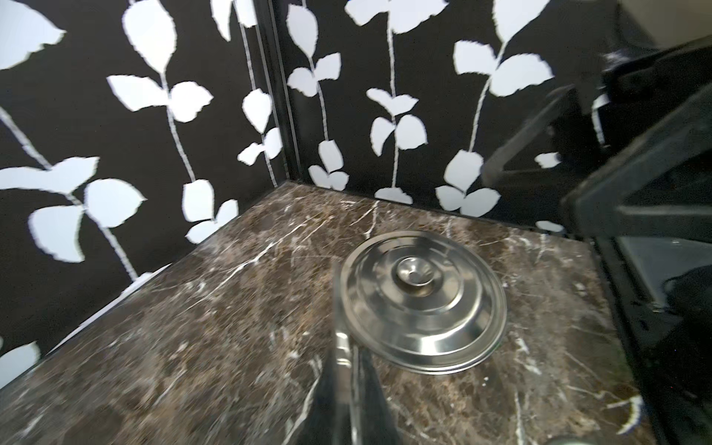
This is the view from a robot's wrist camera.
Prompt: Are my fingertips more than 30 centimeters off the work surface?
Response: no

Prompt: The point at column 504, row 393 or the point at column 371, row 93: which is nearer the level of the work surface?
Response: point at column 504, row 393

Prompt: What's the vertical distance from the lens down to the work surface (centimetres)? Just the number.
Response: 32.5

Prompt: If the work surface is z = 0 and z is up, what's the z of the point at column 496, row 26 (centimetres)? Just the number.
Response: 32.4

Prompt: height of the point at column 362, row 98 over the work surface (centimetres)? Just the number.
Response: 20.7

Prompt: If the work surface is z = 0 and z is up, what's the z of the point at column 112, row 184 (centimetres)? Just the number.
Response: 16.0

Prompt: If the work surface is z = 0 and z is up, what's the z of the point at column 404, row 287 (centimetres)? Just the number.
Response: 1.6

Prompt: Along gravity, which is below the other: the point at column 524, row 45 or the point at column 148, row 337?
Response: point at column 148, row 337

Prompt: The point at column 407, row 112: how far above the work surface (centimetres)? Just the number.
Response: 18.1

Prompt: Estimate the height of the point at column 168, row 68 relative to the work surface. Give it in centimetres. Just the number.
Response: 30.3

